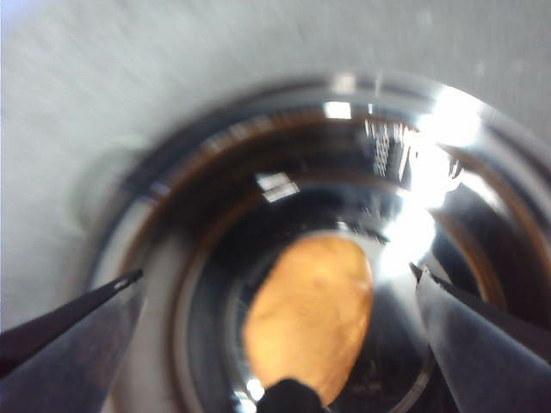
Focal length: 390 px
How far do the fingertips need to slide left or right to match up with the potato located at (306,322)? Answer: right 1.1 cm
Vertically, in the tool's frame, how far is it from the tool tip's line to the potato located at (306,322)? Answer: down 4.3 cm
Would the gripper still be short of the potato located at (306,322) after advancing 6 cm in the direction it points? Answer: no
